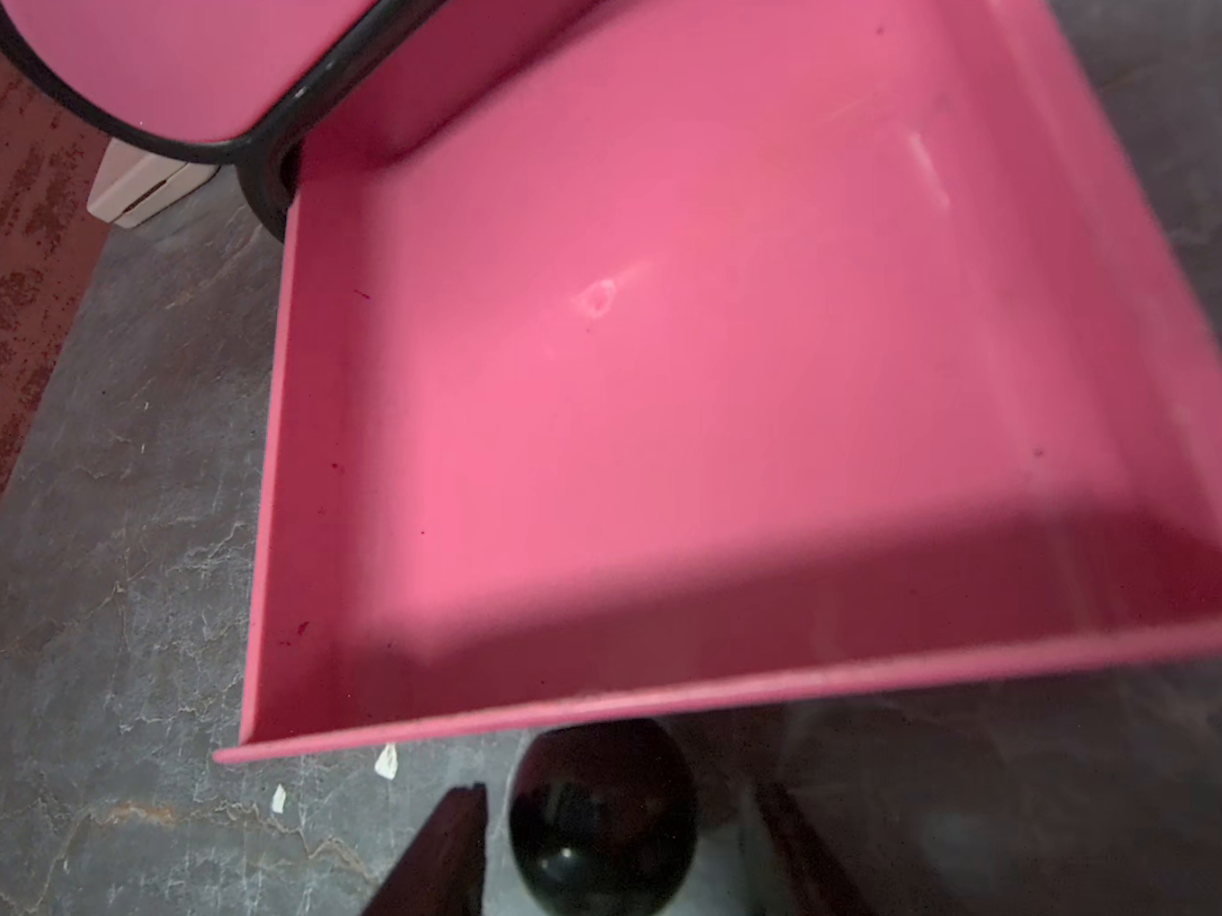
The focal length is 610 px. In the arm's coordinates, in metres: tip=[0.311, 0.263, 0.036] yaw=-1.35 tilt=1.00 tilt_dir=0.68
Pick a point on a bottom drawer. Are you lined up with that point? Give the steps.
Bottom drawer: at (686, 370)
Going straight down, the gripper lands at: (605, 822)
Gap right in the picture ~ 0.013 m
Gap up in the picture ~ 0.078 m
Picture right, in the arm's axes = (cos(yaw), sin(yaw)) = (cos(-1.35), sin(-1.35)) = (0.219, -0.976)
Picture up, in the arm's axes = (-sin(yaw), cos(yaw)) = (0.976, 0.219)
Move = gap right * picture right + gap up * picture up = 0.013 * (0.219, -0.976) + 0.078 * (0.976, 0.219) = (0.079, 0.004) m
Goal = tip + move = (0.311, 0.263) + (0.079, 0.004) = (0.390, 0.267) m
Distance to move = sqrt(0.079**2 + 0.004**2) = 0.079 m
Lined up (within 0.02 m)? 0.079 >= 0.02, so no
